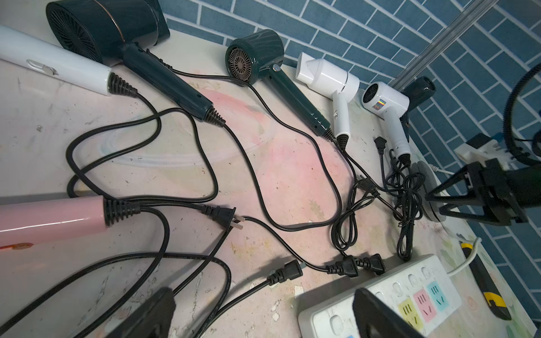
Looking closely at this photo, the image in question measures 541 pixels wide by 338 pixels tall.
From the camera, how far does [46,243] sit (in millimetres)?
155

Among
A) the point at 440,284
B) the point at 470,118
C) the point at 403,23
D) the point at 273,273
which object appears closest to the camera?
the point at 273,273

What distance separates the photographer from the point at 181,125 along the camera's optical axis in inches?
10.81

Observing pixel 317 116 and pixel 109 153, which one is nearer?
pixel 109 153

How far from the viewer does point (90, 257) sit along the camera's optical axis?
0.172m

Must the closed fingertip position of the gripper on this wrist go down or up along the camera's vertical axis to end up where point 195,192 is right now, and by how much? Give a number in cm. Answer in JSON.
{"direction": "up", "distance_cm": 3.7}

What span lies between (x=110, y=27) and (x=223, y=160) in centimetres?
20.1

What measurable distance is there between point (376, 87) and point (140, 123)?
574 millimetres

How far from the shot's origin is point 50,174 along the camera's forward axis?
187 millimetres

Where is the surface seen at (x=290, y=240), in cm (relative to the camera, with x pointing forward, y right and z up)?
(26.4, 3.7, -7.7)

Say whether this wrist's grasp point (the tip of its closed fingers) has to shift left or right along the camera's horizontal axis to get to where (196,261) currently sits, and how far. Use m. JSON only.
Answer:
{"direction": "left", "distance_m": 0.074}

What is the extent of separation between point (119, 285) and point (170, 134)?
0.567 ft

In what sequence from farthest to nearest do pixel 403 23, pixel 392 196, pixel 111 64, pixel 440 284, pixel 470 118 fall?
pixel 470 118, pixel 403 23, pixel 392 196, pixel 440 284, pixel 111 64

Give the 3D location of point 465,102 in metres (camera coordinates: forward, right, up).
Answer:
(0.551, 0.585, 0.215)

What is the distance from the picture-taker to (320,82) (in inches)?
17.19

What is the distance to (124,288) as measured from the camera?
0.566 ft

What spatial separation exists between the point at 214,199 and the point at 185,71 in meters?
0.228

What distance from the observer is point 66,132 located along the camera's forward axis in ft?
0.688

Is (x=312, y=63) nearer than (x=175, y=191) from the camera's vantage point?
No

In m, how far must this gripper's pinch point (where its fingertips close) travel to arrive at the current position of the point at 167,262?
0.143

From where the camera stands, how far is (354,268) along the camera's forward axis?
0.877 ft

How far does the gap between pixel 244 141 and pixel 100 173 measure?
0.187 meters

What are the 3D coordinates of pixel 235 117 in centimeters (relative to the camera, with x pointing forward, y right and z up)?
(32.7, -4.9, 10.3)

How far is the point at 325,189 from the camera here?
13.35 inches

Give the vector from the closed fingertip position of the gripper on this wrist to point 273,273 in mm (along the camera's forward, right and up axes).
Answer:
(121, 11, -48)

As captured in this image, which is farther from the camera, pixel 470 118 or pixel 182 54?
pixel 470 118

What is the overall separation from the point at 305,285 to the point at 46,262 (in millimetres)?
260
